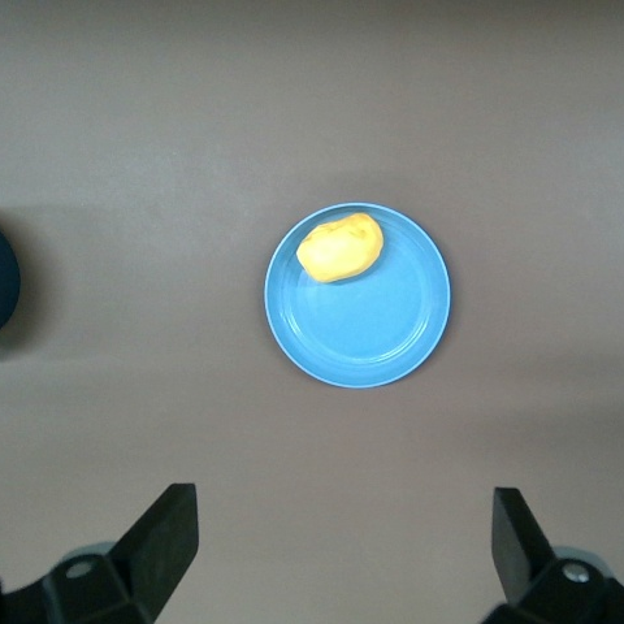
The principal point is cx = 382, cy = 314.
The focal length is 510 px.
Tell me the coordinates of the potato in the camera's frame of reference, where the axes are x forward, y left, z up, in m.
0.507, 0.042, 0.064
